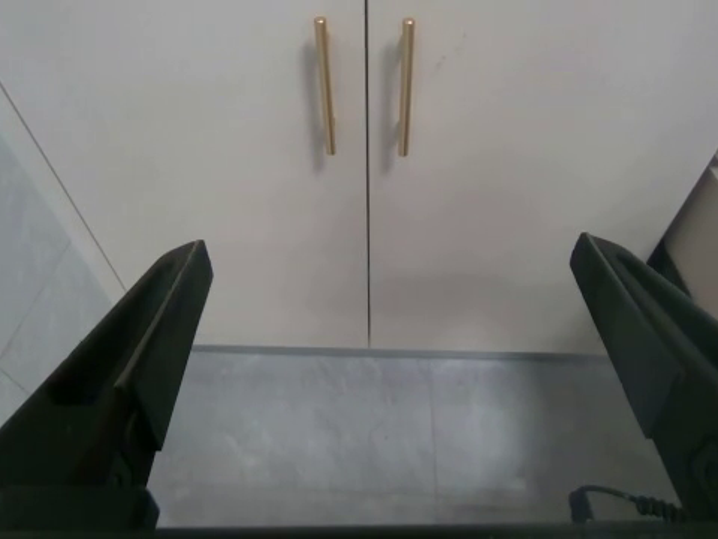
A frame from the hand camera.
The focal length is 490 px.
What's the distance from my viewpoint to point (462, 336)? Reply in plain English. In camera coordinates, point (462, 336) has a depth of 843 millimeters.
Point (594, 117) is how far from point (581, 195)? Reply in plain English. In the real scene, point (581, 195) and point (594, 117) are separated by 110 millimeters, point to point.
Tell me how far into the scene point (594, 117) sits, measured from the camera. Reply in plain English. The camera sees point (594, 117) at a depth of 522 millimeters.
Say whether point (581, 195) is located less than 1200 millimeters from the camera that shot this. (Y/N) Y
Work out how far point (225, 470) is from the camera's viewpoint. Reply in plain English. The image puts point (225, 470) at a depth of 823 millimeters.
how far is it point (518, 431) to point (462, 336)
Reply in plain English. A straight line from point (518, 431) to point (462, 336) would be 215 millimeters long.
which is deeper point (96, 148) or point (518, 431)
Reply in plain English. Of point (96, 148) and point (518, 431), the one farther from the camera is point (518, 431).
